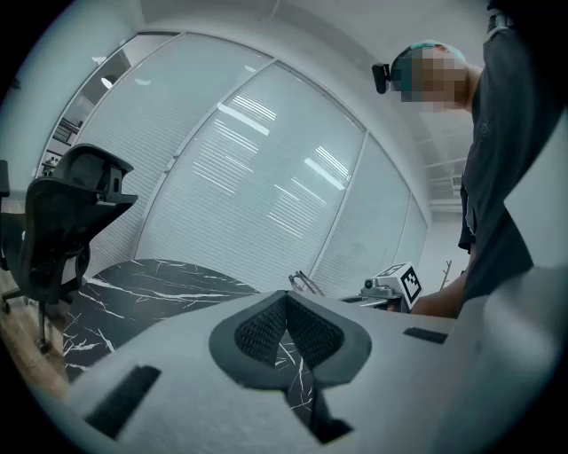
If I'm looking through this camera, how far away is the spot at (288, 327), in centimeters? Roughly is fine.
around 10 cm

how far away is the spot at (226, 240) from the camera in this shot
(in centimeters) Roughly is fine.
around 70 cm

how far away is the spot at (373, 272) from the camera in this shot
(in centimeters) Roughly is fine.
around 113 cm

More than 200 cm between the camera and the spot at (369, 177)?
no

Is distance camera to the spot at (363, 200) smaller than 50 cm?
no

